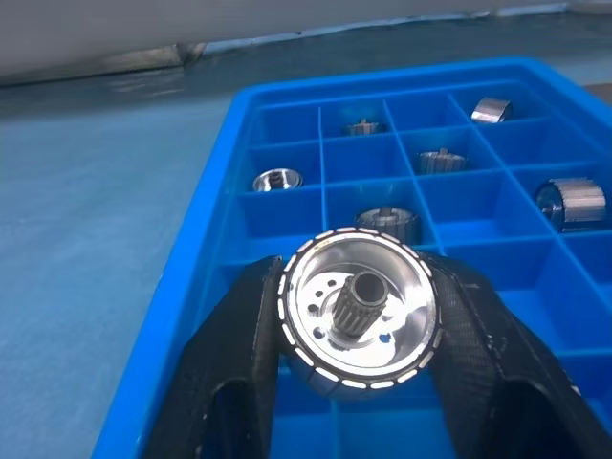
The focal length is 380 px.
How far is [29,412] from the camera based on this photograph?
176mm

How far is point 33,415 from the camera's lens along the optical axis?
175 mm

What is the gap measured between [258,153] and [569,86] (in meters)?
0.211

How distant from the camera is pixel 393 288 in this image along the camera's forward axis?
0.090 m

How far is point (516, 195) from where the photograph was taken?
19.9cm

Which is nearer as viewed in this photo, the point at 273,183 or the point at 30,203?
the point at 273,183

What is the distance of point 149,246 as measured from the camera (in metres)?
0.261

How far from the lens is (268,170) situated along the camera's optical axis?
26.6 cm

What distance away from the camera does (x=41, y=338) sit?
0.210 m

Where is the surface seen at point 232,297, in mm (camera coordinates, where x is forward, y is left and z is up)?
(77, 15, -14)

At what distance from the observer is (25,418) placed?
0.175 m

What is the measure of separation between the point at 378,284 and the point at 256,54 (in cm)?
60.6

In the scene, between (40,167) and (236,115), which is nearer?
(236,115)

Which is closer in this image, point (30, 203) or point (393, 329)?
point (393, 329)

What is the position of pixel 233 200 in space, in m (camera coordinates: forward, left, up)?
(0.213, 0.041, 0.018)

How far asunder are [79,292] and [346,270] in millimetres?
212

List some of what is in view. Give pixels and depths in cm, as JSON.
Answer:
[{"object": "shiny silver roller", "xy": [359, 320], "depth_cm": 8.0}, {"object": "bright blue tray", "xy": [288, 115], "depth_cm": 29.7}]
